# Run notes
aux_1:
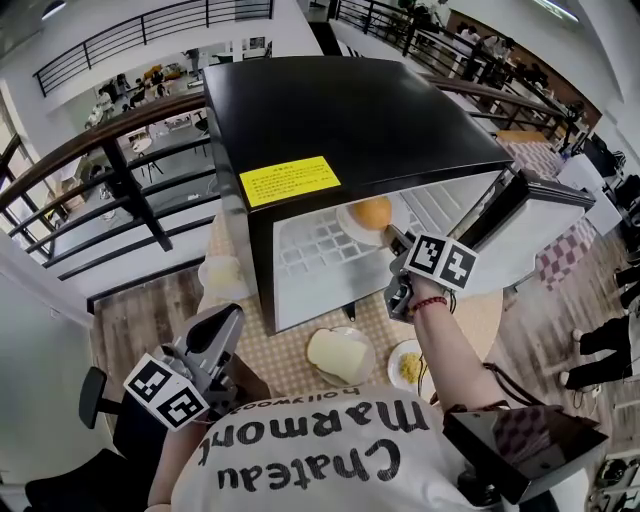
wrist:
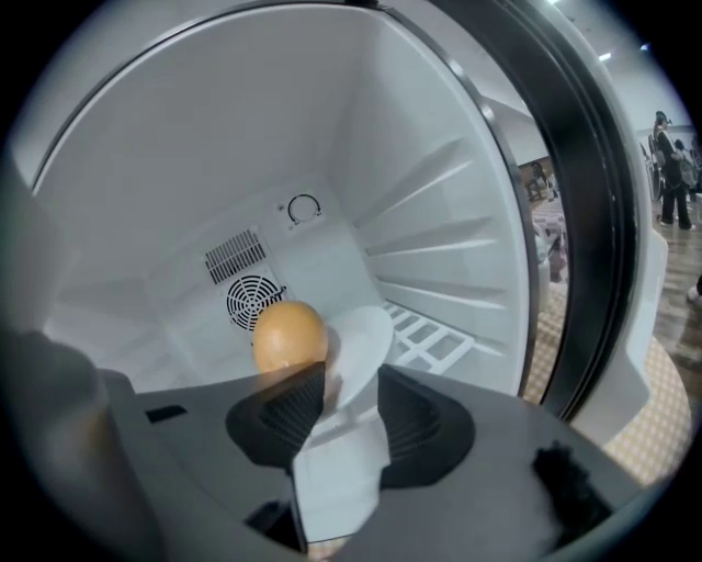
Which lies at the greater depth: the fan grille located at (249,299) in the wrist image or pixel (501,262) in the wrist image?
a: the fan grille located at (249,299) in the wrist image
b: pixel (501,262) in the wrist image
a: the fan grille located at (249,299) in the wrist image
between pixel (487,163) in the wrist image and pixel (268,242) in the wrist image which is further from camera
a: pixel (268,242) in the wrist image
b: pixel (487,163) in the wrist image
a: pixel (268,242) in the wrist image
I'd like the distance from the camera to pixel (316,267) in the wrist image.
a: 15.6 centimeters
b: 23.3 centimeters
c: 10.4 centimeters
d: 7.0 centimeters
b: 23.3 centimeters
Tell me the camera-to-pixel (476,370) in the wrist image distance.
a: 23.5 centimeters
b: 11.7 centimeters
b: 11.7 centimeters
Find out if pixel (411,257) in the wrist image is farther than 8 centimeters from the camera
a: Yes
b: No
a: Yes
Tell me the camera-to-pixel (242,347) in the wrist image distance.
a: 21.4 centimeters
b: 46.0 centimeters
a: 21.4 centimeters
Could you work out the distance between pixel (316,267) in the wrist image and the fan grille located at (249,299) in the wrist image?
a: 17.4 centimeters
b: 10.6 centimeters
b: 10.6 centimeters
